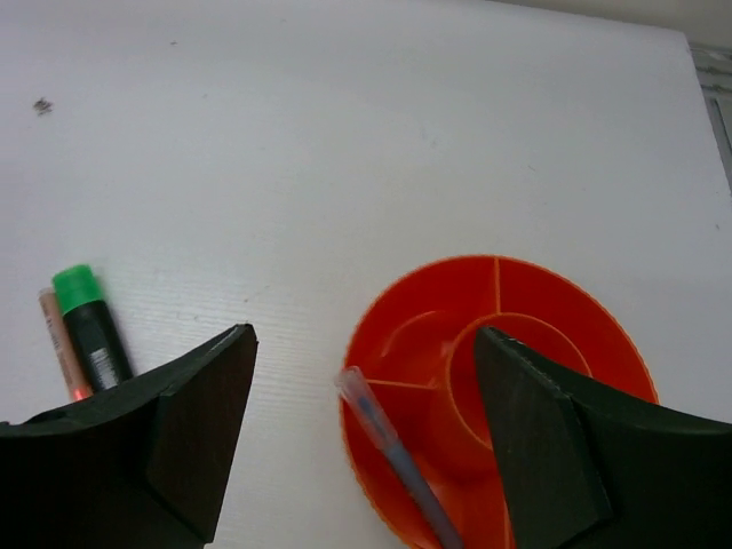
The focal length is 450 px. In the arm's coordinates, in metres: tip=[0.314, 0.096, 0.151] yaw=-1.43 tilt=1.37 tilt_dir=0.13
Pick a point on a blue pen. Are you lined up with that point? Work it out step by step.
Blue pen: at (357, 394)
Where the gripper would land, going straight down: (358, 380)
Offset right in the picture ≈ -0.001 m
Offset up in the picture ≈ -0.005 m
Picture right, in the arm's axes = (cos(yaw), sin(yaw)) = (cos(-1.43), sin(-1.43)) = (0.140, -0.990)
Picture up, in the arm's axes = (-sin(yaw), cos(yaw)) = (0.990, 0.140)
Move = offset right * picture right + offset up * picture up = -0.001 * (0.140, -0.990) + (-0.005) * (0.990, 0.140) = (-0.005, 0.000) m
Target = tip + move = (0.314, 0.096) + (-0.005, 0.000) = (0.309, 0.096) m
Length of the move = sqrt((-0.005)^2 + 0.000^2) = 0.005 m
Lined up (within 0.02 m)? 0.005 < 0.02, so yes
